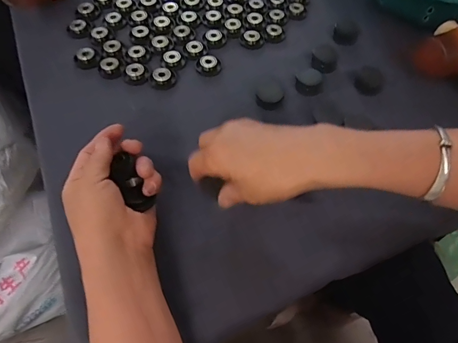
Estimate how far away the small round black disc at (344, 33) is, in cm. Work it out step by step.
Opposite edges: (333, 32), (359, 32)
Physical size ~ 3.6 cm
Size in pixels = 359 - 333 = 26 px
Focal length ~ 380 px
Depth = focal length * physical size / size in pixels = 380 * 3.6 / 26 = 52.6 cm
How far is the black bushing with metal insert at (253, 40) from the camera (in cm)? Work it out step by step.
Opposite edges: (240, 39), (264, 39)
Physical size ~ 3.2 cm
Size in pixels = 264 - 240 = 24 px
Depth = focal length * physical size / size in pixels = 380 * 3.2 / 24 = 50.7 cm
